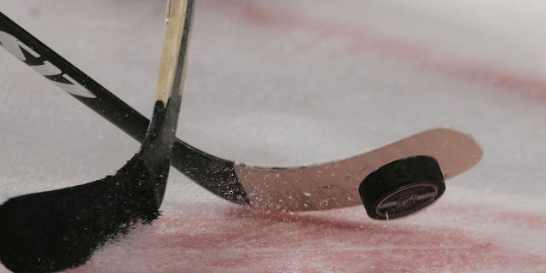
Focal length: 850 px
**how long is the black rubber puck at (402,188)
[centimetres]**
7.5 cm

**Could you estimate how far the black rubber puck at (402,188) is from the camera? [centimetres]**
74.7 cm

